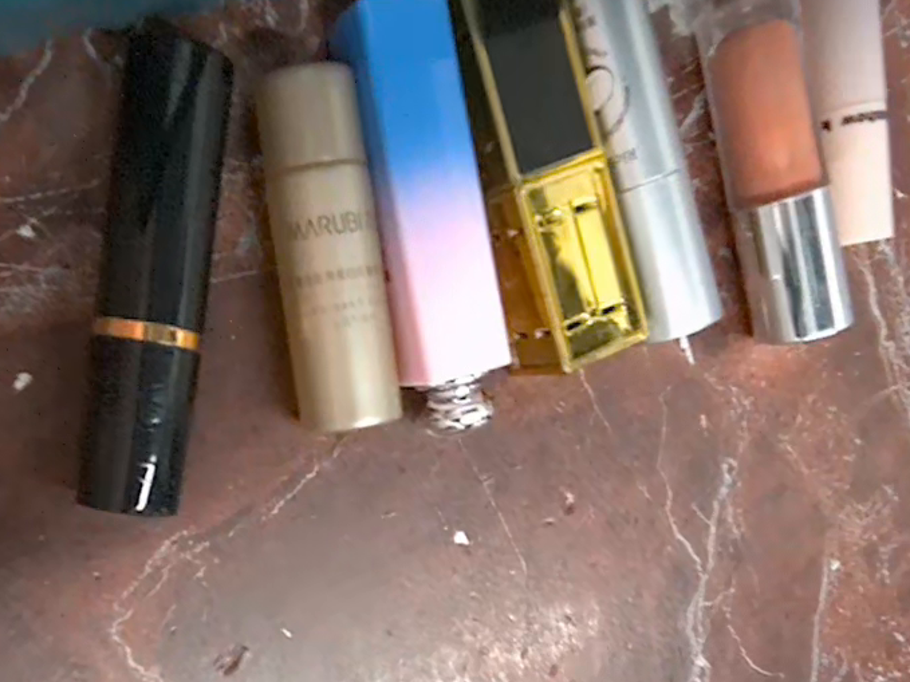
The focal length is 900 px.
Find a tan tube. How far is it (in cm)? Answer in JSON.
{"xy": [322, 213], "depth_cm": 17.0}
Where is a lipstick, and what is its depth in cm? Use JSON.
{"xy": [144, 363], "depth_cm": 15.8}
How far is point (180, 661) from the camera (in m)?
0.183
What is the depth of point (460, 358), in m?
0.180
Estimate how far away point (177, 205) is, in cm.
16.0
